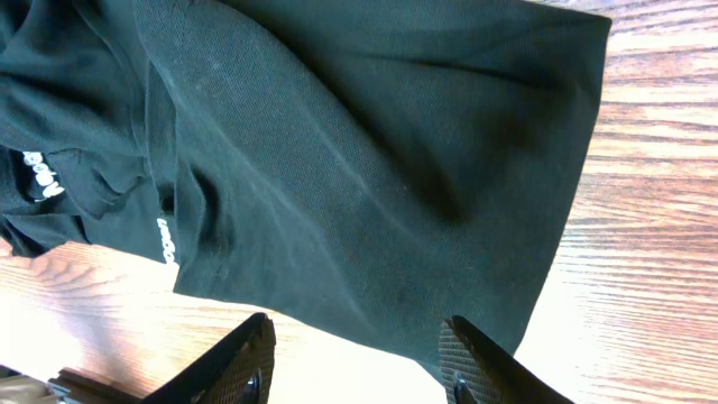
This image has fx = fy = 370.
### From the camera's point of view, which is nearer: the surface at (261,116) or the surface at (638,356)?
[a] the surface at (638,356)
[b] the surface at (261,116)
[b]

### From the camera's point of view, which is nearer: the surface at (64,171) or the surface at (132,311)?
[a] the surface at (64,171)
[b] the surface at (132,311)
[a]

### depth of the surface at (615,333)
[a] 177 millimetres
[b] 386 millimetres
[a]

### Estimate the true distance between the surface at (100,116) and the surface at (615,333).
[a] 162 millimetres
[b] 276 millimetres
[b]

